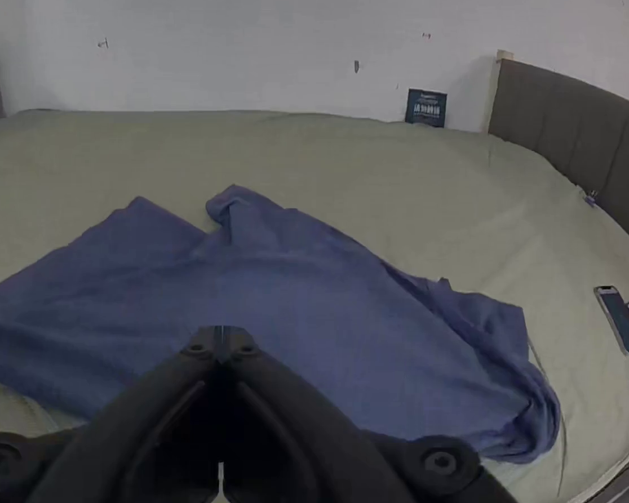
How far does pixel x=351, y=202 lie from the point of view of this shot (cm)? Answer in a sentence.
As far as I can tell, pixel x=351, y=202 is 56.5 cm from the camera.
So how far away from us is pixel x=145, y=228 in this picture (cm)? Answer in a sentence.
The range from the camera to pixel x=145, y=228 is 40.5 cm.
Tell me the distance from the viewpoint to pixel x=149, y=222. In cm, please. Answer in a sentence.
In camera coordinates, pixel x=149, y=222 has a depth of 41.8 cm.
